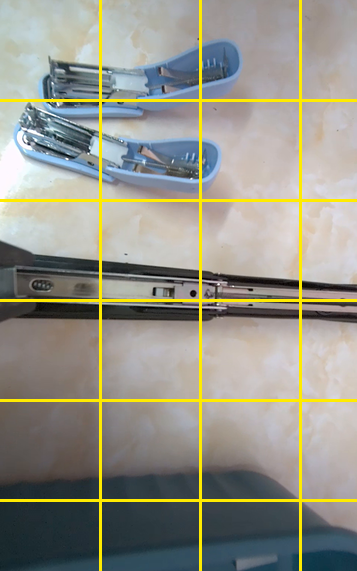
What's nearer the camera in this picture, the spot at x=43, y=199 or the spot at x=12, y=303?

The spot at x=12, y=303 is in front.

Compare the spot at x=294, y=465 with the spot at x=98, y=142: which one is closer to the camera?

I'd say the spot at x=98, y=142.

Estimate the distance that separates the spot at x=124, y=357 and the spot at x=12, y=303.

My estimate is 3.4 inches.

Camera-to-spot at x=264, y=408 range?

Its depth is about 6.8 inches.

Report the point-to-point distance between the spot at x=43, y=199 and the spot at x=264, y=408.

Straight line: 7.4 inches.

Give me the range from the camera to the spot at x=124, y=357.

Its depth is about 6.0 inches.

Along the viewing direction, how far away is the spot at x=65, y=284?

Around 4.5 inches.

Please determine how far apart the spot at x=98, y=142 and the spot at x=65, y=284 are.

Around 3.4 inches, point to point.

